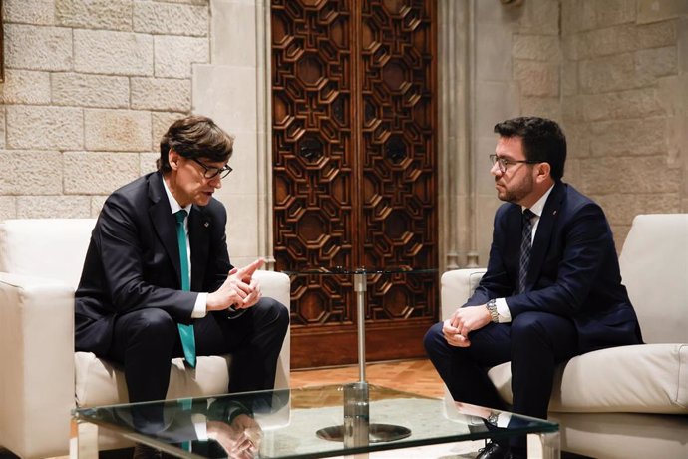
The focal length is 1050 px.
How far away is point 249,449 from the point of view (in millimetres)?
2311

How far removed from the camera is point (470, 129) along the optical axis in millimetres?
6453

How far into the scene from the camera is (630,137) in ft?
21.0

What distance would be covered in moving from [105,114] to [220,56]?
0.73 m

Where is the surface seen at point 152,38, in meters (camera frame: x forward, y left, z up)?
(5.55, 1.01, 1.01)

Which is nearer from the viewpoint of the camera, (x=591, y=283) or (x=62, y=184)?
(x=591, y=283)

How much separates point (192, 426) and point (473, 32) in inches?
174

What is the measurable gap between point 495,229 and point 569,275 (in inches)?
17.0

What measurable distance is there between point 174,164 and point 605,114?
145 inches

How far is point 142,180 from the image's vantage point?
3668mm

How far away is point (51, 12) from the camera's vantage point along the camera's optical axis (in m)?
5.30

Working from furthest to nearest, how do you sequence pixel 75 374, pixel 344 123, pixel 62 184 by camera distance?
pixel 344 123, pixel 62 184, pixel 75 374

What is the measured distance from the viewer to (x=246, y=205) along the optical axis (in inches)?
230

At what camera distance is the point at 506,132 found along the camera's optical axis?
12.0 feet

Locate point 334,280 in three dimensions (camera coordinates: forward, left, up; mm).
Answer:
(6297, 57, -308)

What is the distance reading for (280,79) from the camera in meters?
6.09

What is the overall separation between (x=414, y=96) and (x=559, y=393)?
137 inches

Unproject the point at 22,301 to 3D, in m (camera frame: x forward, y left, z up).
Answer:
(3.25, 0.99, -0.22)

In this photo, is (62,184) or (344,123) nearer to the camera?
(62,184)

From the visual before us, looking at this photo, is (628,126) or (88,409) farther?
(628,126)

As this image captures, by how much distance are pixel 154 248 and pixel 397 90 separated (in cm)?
317

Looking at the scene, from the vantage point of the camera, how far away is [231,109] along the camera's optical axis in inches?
228

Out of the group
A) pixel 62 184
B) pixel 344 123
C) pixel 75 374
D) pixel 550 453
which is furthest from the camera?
pixel 344 123
